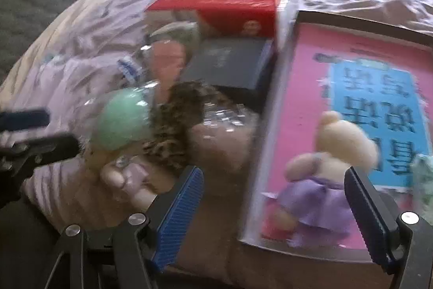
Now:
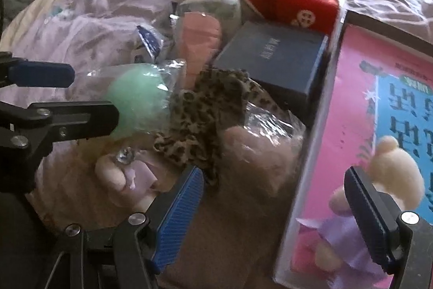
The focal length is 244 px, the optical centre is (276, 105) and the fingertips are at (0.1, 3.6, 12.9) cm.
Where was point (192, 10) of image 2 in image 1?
[159, 40]
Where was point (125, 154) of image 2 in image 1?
[121, 160]
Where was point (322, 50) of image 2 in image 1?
[266, 51]
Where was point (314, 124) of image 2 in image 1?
[269, 113]
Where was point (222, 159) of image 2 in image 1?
[191, 151]
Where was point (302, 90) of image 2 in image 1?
[249, 87]
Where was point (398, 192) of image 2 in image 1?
[343, 158]
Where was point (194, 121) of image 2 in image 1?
[170, 126]
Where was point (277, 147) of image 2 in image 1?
[233, 135]
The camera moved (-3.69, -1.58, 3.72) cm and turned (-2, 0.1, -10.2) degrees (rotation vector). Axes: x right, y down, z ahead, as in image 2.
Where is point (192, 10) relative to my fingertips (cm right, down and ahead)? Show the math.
Match in image 1: (159, 40)
Lens distortion: too large to triangulate
Estimated depth ≈ 20.0 cm
Right of the camera ≈ -7.6 cm
Down from the camera ≈ -8.5 cm
From the fingertips = (right, down, depth) − fingertips = (-7.6, -8.5, 20.0) − (0.1, 3.6, 12.9) = (-7.7, -12.1, 7.1) cm
Between the fingers? no
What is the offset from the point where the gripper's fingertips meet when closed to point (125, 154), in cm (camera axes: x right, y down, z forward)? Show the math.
Match in image 1: (121, 160)
Lens distortion: large, but it mostly cancels out here
With the camera's turn undone = (121, 160) rotated by (2, -0.1, 10.2) degrees = (115, 123)
Shift in y = 123 − 154 = -31 px
Pixels from centre = 123 − 105 = 18 px
Depth = (focal length × move down − pixels from centre × move ahead) ÷ shift = (244 × (-1.58) − 18 × 3.72) ÷ (-31) = (-385.52 − 66.96) ÷ (-31) = -452.48 ÷ (-31) = 14.6 cm
Right of the camera ≈ -10.7 cm
Down from the camera ≈ 3.5 cm
From the fingertips = (right, down, depth) − fingertips = (-10.7, 3.5, 14.6) − (0.1, 3.6, 12.9) = (-10.8, -0.1, 1.7) cm
Between the fingers? no
